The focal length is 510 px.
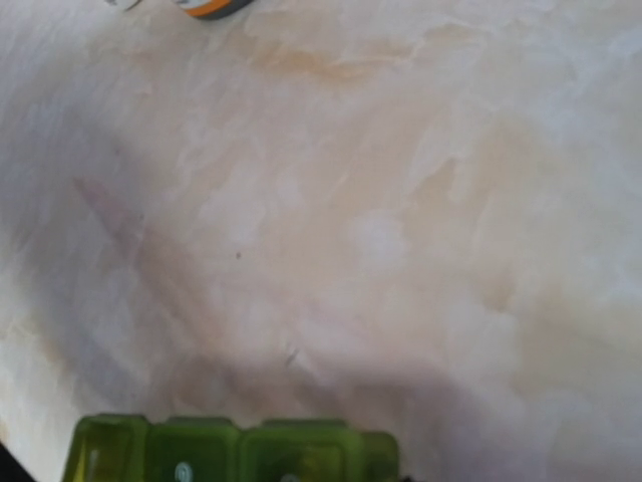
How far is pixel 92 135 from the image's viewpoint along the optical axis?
22.1cm

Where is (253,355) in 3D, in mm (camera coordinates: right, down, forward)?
(-17, 31, 137)

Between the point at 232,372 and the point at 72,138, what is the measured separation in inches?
6.22

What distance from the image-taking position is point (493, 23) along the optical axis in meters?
0.129

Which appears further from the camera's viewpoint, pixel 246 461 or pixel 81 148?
pixel 81 148

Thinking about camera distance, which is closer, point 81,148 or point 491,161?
point 491,161

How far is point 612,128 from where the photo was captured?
104 millimetres

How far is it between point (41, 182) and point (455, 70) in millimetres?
204

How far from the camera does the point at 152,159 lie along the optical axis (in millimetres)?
189

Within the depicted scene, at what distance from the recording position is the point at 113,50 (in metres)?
0.238

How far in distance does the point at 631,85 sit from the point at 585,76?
0.011m

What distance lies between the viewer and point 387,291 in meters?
0.122

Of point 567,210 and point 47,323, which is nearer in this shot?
point 567,210

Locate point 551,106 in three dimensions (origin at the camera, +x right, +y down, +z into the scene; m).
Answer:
(0.056, -0.032, 0.113)

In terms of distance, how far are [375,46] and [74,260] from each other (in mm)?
143

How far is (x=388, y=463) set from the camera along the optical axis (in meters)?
0.092

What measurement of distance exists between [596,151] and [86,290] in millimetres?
176

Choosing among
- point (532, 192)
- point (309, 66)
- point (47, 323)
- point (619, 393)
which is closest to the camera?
point (619, 393)

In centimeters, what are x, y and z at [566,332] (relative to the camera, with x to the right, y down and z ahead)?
(5.1, 1.9, 9.8)

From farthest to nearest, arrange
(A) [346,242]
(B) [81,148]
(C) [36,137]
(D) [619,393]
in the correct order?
(C) [36,137] → (B) [81,148] → (A) [346,242] → (D) [619,393]

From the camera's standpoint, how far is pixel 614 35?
0.109m

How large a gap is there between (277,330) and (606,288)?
8.1 cm

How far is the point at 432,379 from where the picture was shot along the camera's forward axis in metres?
0.110
